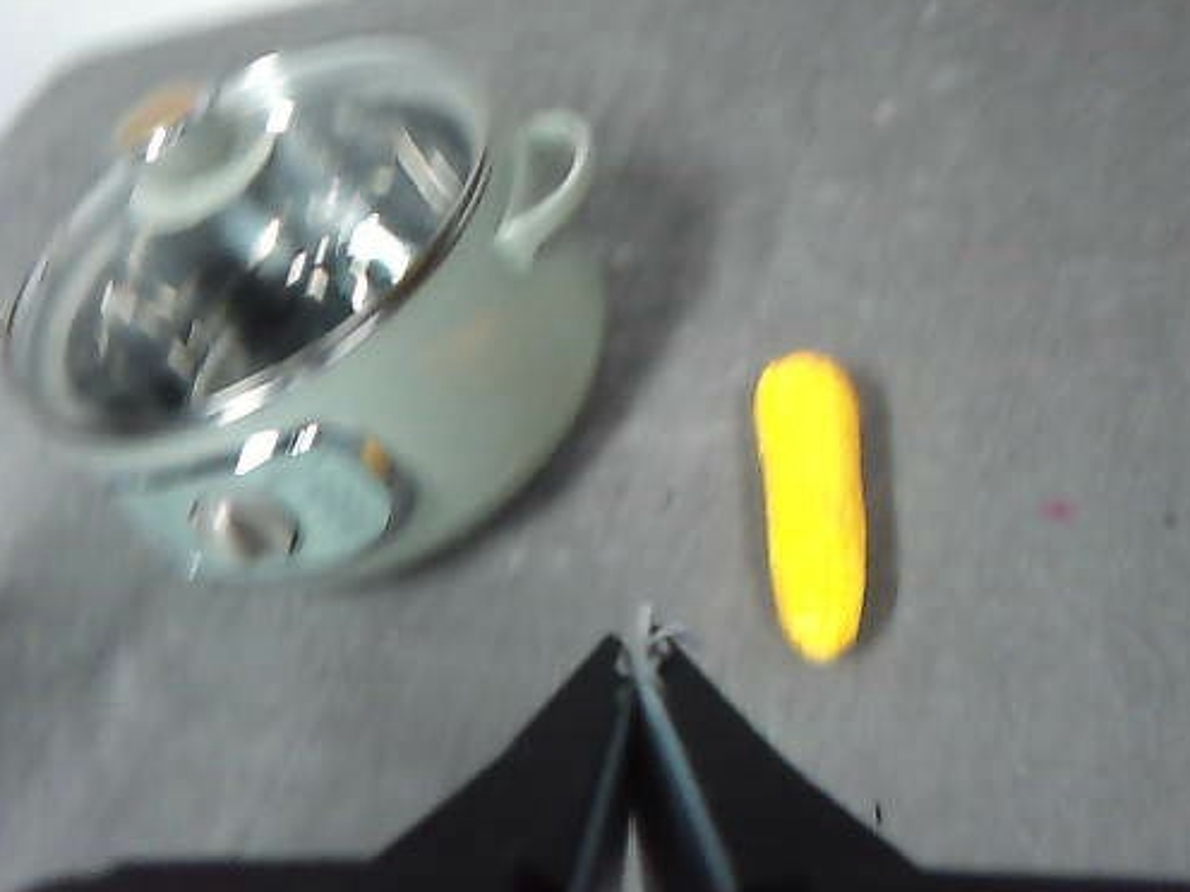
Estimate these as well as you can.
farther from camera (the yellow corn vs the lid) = the lid
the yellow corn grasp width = 1.4 inches
